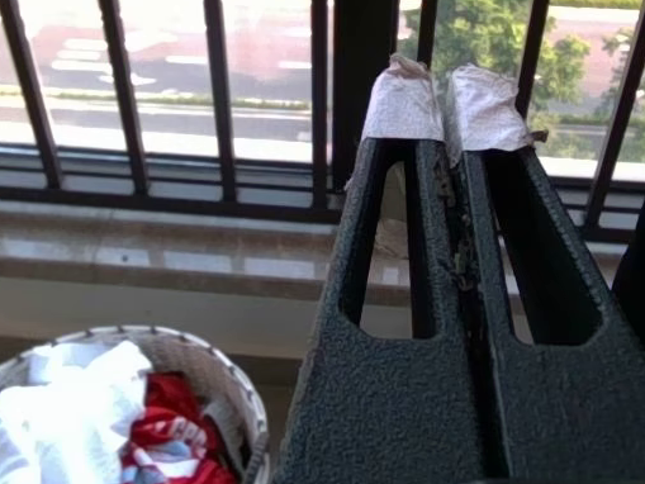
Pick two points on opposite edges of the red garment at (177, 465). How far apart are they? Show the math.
True size ≈ 8.2 cm
Edge pixels: (120, 459), (230, 472)
Size in pixels = √((230 - 120)² + (472 - 459)²) = 111 px
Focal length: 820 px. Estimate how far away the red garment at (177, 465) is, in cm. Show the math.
Depth = focal length × true size / size in pixels = 820 × 8.2 / 111 = 60.6 cm
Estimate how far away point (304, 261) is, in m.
1.207
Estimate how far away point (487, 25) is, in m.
1.093
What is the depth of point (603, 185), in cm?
124.1
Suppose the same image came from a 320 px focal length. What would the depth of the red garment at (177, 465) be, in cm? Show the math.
Depth = focal length × true size / size in pixels = 320 × 8.2 / 111 = 23.6 cm
